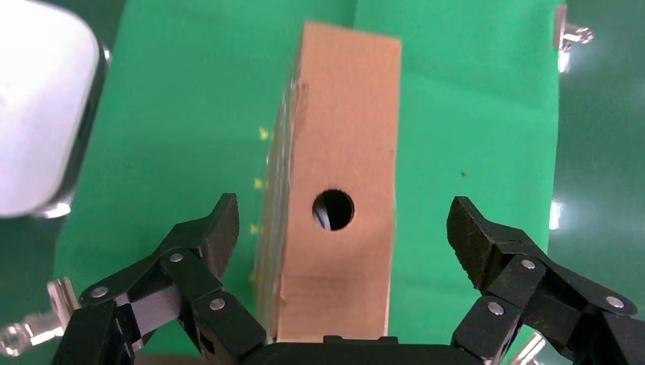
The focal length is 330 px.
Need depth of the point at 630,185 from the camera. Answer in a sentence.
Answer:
Looking through the camera, the point at 630,185 is about 49.5 cm away.
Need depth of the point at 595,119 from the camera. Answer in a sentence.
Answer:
Looking through the camera, the point at 595,119 is about 49.6 cm away.
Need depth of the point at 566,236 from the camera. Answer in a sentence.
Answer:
Looking through the camera, the point at 566,236 is about 47.1 cm away.
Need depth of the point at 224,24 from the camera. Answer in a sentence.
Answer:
Looking through the camera, the point at 224,24 is about 40.1 cm away.
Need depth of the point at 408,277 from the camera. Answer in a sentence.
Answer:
Looking through the camera, the point at 408,277 is about 42.4 cm away.
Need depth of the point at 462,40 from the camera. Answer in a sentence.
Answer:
Looking through the camera, the point at 462,40 is about 47.2 cm away.
